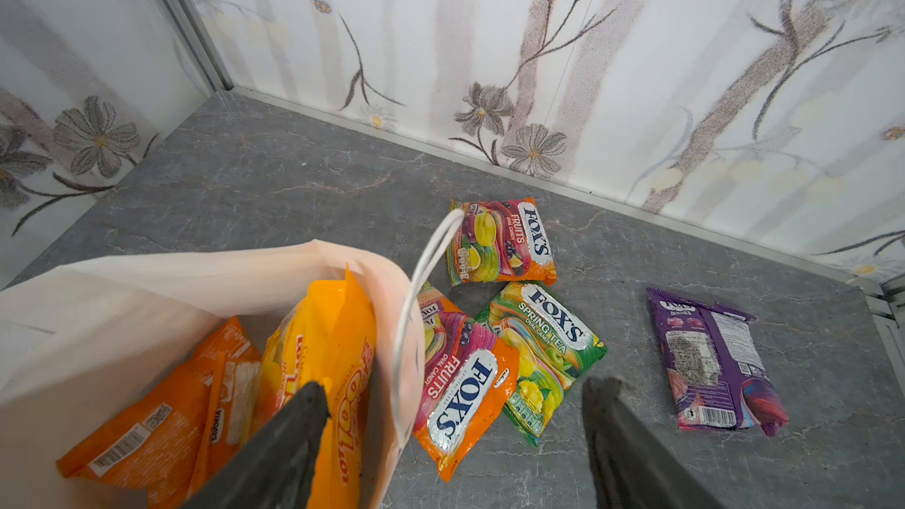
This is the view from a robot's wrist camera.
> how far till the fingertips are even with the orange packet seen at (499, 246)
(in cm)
31.7 cm
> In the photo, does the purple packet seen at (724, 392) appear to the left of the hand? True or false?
false
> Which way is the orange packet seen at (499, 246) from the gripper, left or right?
right
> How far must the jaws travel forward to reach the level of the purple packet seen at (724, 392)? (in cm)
19.1 cm
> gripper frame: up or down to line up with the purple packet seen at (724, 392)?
down
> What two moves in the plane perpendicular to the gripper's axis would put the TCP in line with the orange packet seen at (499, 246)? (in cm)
right by 6.8 cm and down by 14.8 cm
